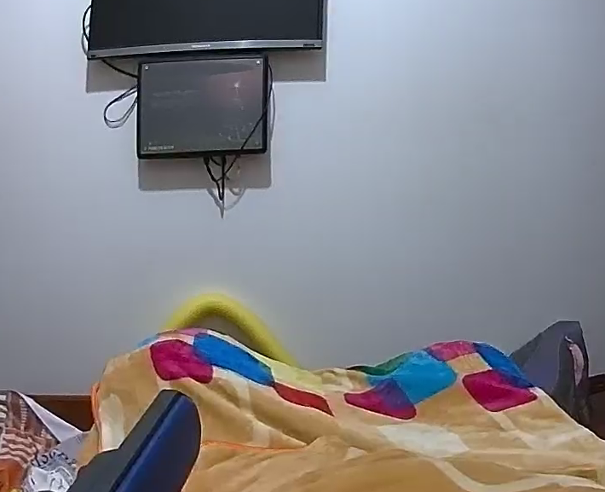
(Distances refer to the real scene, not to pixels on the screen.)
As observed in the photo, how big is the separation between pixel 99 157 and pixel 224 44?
0.514 meters

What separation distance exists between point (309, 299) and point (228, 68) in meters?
0.754

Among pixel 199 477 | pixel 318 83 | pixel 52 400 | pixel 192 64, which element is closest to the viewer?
pixel 199 477

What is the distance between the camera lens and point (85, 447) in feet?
2.400

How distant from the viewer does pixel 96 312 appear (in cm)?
161.3

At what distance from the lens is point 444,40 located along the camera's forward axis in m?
1.577

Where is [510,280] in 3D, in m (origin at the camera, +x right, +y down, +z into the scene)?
(0.722, 0.123, 1.724)

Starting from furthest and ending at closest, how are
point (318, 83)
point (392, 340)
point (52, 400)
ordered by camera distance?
point (392, 340), point (318, 83), point (52, 400)

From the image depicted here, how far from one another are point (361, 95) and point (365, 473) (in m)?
1.289

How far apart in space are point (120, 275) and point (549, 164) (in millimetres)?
1487

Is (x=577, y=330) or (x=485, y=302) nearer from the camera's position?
(x=577, y=330)

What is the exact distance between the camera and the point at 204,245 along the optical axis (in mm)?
1616

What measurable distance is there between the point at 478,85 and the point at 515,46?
0.690 ft

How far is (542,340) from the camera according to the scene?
5.186 feet

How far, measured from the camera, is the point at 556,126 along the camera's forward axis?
1.652 meters

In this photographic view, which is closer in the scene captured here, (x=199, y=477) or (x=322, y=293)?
(x=199, y=477)

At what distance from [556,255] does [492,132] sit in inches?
20.19

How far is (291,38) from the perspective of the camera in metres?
1.471

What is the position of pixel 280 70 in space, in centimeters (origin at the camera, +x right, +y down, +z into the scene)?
(-8.0, -53.6, 155.4)

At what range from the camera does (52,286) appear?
158.7cm

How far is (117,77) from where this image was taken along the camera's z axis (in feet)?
4.962

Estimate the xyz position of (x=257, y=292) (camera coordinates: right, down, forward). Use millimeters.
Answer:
(-143, 146, 1651)

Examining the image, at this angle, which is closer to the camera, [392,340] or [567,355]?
[567,355]
